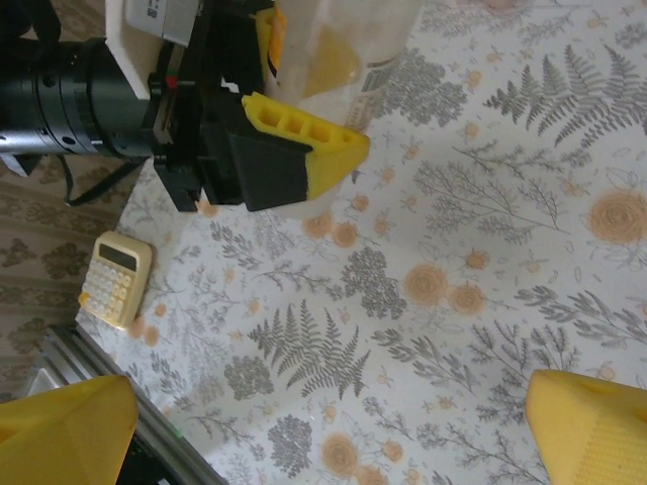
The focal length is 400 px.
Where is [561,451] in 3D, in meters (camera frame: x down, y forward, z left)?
(0.044, 0.082, -0.049)

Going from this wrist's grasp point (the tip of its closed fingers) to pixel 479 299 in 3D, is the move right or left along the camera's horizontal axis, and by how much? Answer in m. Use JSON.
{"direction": "right", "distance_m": 0.141}

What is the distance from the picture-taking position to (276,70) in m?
0.189

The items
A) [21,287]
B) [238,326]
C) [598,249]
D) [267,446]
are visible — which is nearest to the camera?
[598,249]

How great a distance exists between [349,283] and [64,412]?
0.368 m

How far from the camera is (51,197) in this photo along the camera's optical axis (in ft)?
2.022

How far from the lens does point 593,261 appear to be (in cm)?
32.9

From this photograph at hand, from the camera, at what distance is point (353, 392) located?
0.406 meters

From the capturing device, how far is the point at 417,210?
16.21 inches

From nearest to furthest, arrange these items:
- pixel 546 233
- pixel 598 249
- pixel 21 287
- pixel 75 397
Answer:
pixel 75 397 < pixel 598 249 < pixel 546 233 < pixel 21 287

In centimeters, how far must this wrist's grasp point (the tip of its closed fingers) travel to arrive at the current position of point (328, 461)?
36.4

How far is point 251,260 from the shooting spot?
50.2 cm

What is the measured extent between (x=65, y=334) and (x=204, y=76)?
677mm

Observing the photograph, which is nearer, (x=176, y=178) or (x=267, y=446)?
(x=176, y=178)

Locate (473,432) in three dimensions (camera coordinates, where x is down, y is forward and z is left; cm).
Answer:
(16.9, 34.7, -13.0)

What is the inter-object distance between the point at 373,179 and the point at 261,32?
26.3 cm

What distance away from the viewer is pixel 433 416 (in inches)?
14.36

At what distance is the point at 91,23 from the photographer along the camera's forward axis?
22.60 inches

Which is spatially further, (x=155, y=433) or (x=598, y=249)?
(x=155, y=433)

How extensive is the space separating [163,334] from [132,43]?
0.471 meters

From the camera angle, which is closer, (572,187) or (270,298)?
(572,187)

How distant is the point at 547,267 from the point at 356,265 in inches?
7.24

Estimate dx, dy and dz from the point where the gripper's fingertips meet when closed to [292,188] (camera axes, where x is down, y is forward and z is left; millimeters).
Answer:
(-62, 100, 18)

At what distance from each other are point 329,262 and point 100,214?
1.549 ft

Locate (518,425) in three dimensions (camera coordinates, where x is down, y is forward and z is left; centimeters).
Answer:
(15.6, 33.2, -16.3)

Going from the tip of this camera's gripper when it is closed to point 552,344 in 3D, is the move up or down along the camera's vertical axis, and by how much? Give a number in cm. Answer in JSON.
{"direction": "down", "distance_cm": 5.1}

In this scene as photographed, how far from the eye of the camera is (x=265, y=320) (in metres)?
0.474
